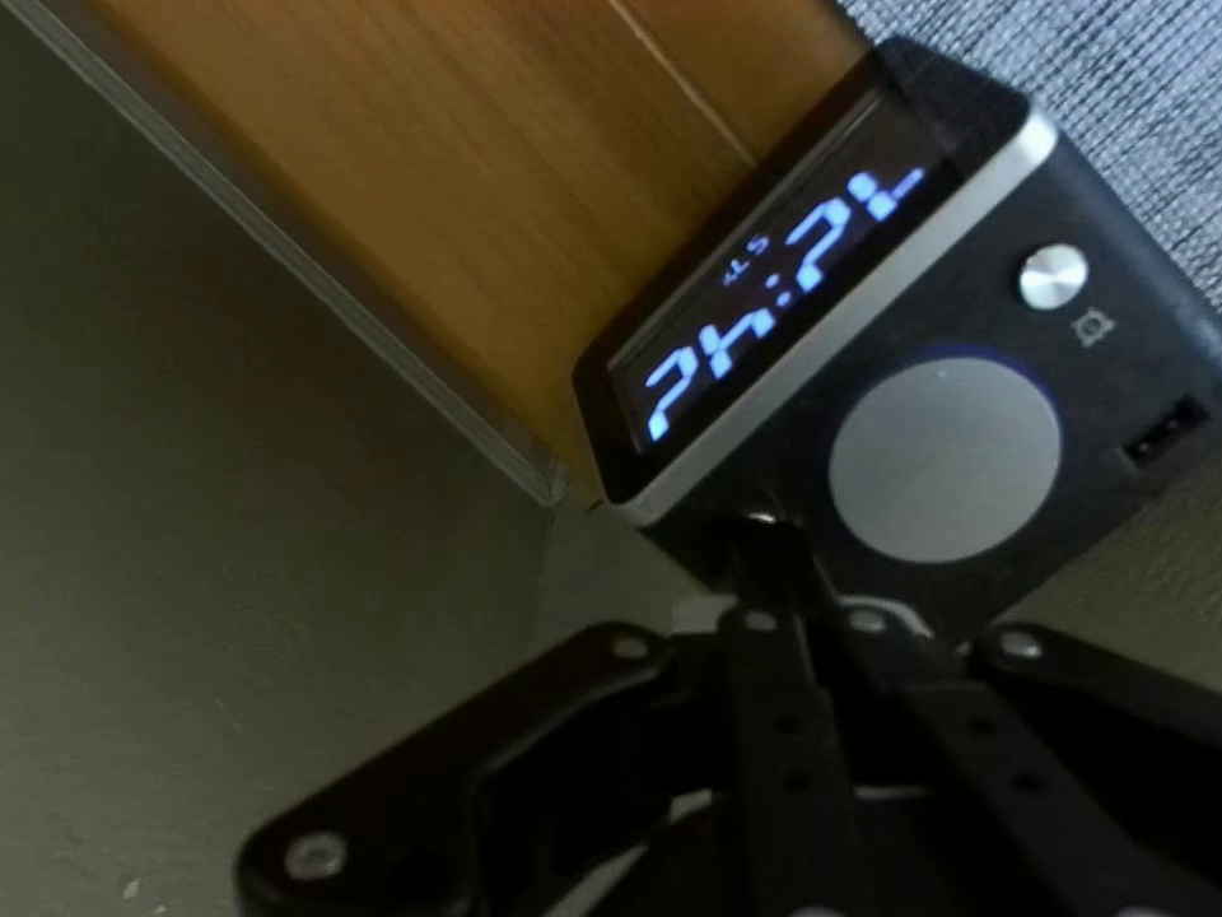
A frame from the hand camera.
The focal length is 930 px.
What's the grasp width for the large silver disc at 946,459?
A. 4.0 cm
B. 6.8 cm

A

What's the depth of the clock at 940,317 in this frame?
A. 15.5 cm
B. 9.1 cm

A

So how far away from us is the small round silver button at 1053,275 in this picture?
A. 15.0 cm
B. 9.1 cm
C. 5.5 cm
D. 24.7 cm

A

